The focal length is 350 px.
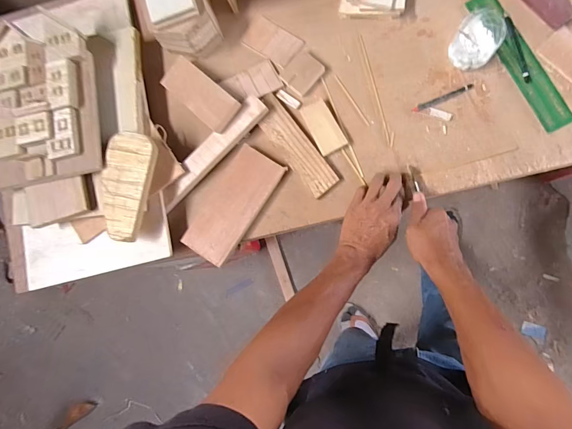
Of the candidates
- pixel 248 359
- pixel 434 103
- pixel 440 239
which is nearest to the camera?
pixel 248 359

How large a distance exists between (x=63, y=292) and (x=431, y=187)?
148.2cm

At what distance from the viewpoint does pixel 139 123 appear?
59.8cm

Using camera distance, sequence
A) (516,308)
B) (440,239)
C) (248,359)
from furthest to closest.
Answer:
(516,308), (440,239), (248,359)

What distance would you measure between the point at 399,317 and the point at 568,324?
0.574 metres

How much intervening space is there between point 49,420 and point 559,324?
196.4cm

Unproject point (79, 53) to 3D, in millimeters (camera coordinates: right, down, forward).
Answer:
(-324, -254, 571)

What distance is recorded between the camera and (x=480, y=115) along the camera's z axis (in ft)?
1.774

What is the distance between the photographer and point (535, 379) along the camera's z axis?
29.7 centimetres

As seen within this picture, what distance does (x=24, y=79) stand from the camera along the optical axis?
22.96 inches

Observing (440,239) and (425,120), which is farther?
(425,120)

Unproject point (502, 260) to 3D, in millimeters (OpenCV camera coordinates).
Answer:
(804, 169, 1243)

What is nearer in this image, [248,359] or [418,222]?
[248,359]

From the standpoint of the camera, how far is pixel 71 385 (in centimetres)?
144.4

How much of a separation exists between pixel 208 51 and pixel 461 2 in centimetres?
43.5

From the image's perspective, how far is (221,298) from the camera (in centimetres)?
140.1

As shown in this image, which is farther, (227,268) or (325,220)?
(227,268)

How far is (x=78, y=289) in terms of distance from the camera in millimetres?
1459

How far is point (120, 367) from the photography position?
4.633 ft

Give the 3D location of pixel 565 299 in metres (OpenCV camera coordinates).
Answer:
(0.987, 0.301, 1.170)

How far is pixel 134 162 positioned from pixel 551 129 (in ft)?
2.141

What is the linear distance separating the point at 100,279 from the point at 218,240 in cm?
108.1

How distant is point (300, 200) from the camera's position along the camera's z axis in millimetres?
577
